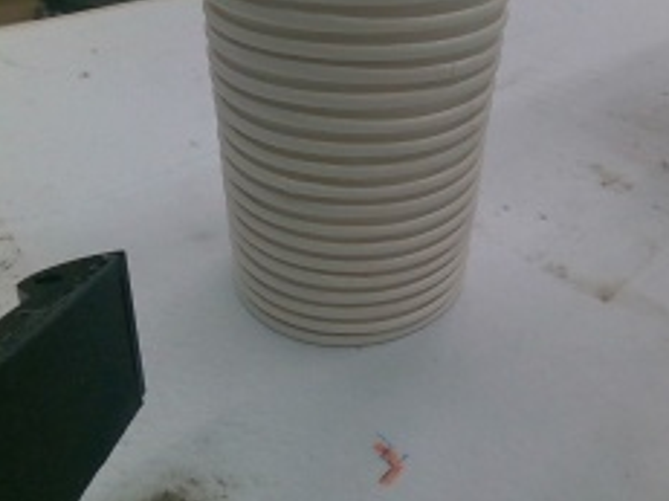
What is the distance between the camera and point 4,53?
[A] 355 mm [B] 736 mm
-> A
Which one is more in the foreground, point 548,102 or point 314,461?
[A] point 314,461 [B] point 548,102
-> A
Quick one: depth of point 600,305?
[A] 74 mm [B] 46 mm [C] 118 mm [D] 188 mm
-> D
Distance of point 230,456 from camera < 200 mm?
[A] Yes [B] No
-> A
